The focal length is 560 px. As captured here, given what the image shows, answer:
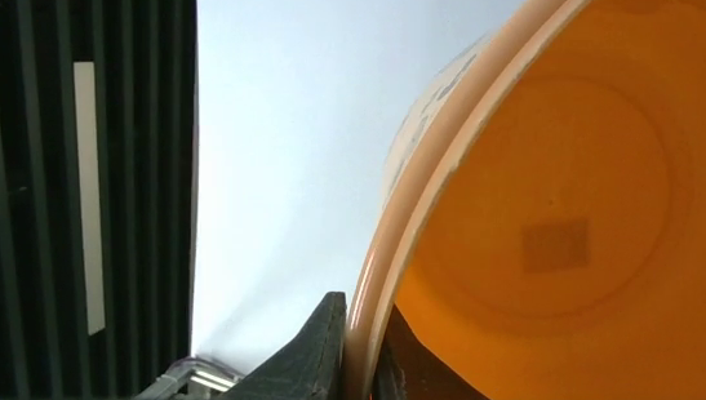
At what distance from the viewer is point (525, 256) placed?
0.20m

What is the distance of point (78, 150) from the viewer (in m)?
2.15

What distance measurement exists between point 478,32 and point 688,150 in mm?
646

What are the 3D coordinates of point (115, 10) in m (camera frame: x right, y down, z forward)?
(-0.913, -0.725, 2.198)

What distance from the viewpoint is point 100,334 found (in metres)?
2.53

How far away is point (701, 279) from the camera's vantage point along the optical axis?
0.18m

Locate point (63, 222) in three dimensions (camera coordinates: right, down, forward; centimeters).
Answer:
(-113.5, 9.0, 220.0)

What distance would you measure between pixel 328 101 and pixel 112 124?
1.69 meters

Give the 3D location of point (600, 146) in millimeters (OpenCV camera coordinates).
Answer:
(83, -18, 187)

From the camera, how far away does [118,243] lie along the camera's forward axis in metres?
2.47

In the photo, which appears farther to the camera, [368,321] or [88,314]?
[88,314]

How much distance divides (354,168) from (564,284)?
73.4 centimetres

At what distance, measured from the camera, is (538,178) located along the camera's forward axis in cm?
19.0

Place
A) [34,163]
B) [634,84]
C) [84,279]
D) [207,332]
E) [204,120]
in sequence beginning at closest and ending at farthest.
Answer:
[634,84] → [204,120] → [207,332] → [34,163] → [84,279]

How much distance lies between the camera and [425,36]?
0.82 metres

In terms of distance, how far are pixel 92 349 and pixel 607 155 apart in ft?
9.01

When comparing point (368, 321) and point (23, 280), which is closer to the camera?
point (368, 321)

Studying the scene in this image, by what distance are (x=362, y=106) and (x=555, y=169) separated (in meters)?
0.71

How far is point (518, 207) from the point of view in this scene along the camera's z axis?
7.57 inches

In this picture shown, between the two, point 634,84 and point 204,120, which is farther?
point 204,120

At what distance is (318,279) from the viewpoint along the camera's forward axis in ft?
3.34

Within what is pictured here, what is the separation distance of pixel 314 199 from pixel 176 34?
5.910ft

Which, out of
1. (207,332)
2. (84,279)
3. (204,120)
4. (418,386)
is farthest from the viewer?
(84,279)
